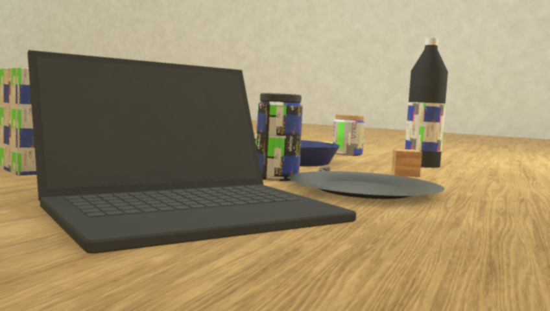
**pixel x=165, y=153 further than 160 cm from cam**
Nope.

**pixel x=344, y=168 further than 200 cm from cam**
Nope.

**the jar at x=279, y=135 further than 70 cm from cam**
Yep.

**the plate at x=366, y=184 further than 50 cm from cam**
Yep.

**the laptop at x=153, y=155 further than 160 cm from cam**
Nope.

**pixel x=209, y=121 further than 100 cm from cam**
Nope.

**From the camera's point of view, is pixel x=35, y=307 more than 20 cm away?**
Yep.

